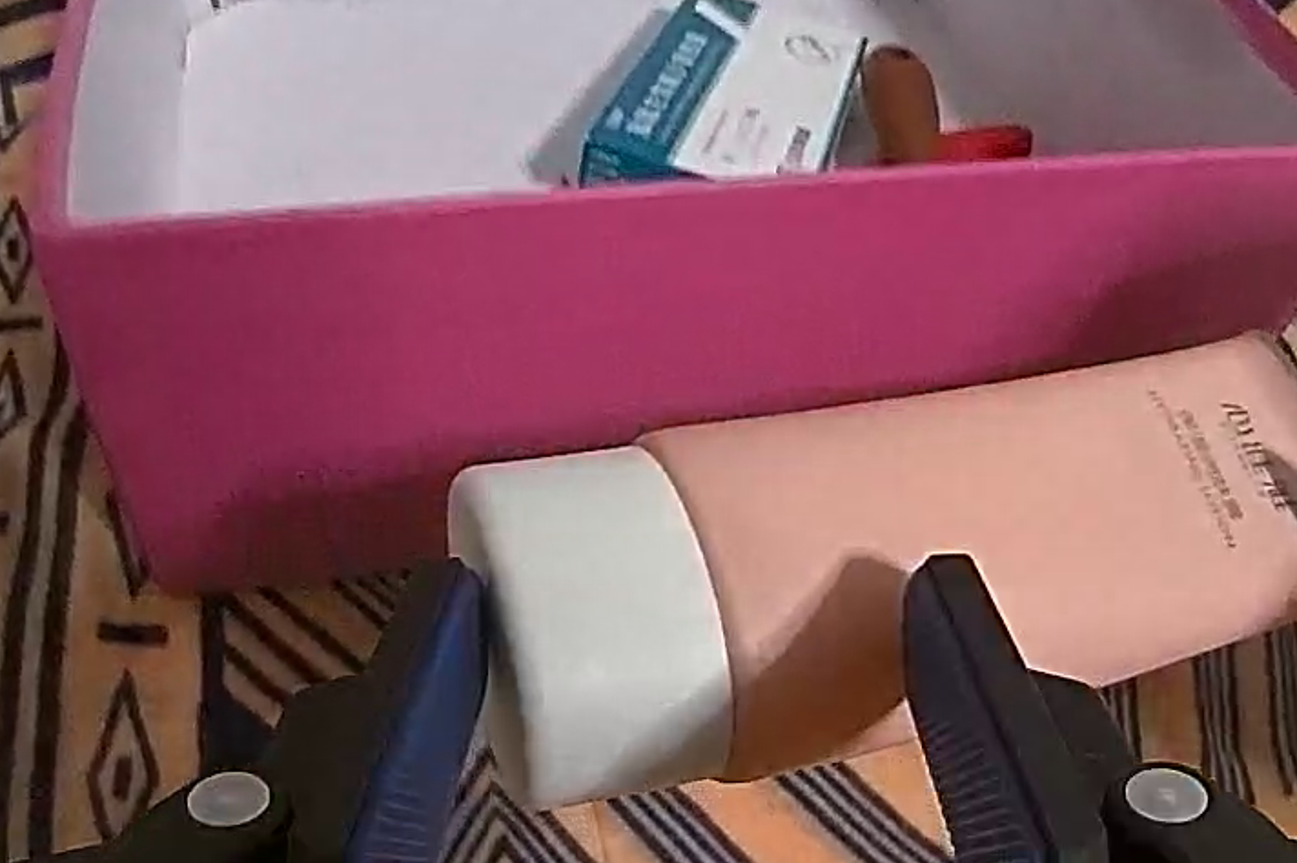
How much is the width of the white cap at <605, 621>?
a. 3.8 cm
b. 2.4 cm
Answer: b
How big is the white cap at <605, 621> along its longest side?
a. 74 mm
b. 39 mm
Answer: b
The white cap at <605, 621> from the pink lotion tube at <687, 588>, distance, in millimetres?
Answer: 10 mm
